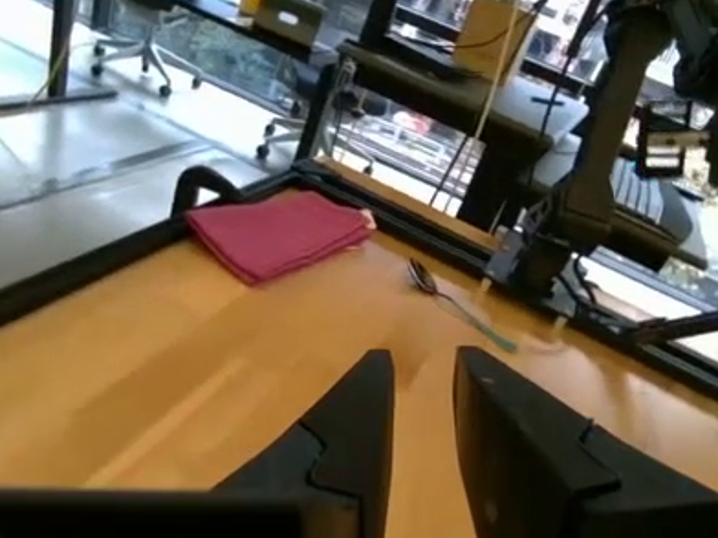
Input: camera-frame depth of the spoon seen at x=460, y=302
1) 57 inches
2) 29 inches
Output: 2)
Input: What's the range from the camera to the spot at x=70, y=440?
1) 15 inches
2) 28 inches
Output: 1)
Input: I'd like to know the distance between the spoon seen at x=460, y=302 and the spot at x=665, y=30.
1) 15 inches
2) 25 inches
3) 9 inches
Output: 1)
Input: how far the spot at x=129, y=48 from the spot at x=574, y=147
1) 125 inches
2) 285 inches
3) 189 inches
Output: 1)
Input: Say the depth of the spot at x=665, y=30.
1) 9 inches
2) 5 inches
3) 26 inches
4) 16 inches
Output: 3)
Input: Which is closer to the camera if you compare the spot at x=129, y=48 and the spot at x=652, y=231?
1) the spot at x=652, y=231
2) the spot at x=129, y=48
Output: 1)
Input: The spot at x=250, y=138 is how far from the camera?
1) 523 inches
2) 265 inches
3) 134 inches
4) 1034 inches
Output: 3)
